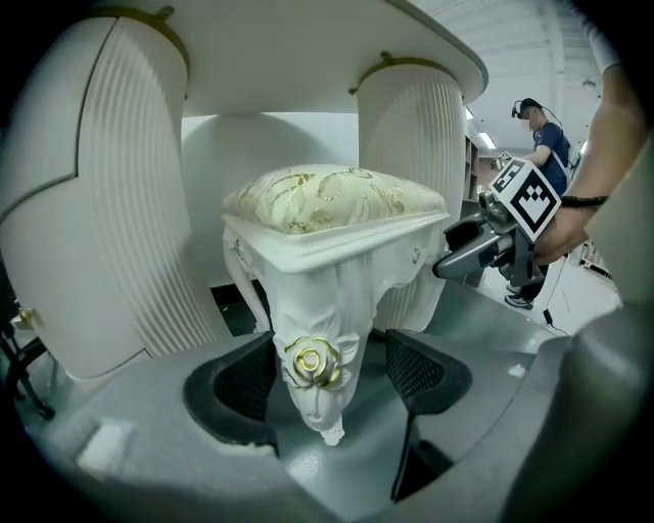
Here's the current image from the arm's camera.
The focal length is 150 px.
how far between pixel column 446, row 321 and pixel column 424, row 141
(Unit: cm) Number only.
57.5

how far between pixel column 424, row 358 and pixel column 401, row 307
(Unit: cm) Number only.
38.1

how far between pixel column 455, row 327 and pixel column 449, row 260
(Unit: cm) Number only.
46.1

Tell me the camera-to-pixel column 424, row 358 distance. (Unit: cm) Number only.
5.5

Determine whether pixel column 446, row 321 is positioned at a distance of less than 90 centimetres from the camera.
yes

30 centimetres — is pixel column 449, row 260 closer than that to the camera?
yes

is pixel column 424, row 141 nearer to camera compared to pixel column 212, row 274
yes

